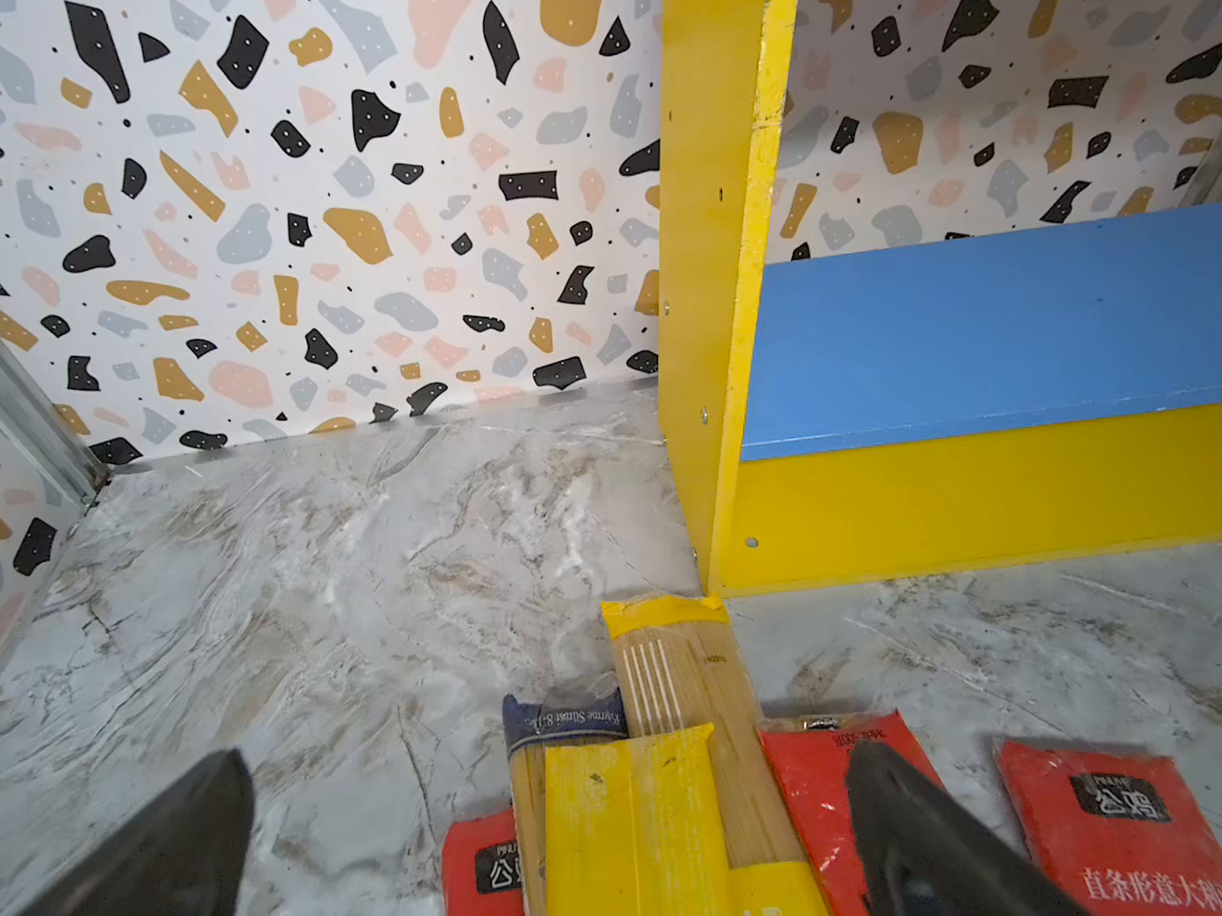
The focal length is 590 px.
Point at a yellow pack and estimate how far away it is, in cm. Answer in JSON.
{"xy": [638, 865], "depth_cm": 27.1}
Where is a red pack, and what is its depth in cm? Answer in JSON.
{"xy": [1122, 842], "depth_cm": 29.1}
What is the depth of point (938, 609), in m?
0.419
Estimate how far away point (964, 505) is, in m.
0.465
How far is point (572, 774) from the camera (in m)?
0.305
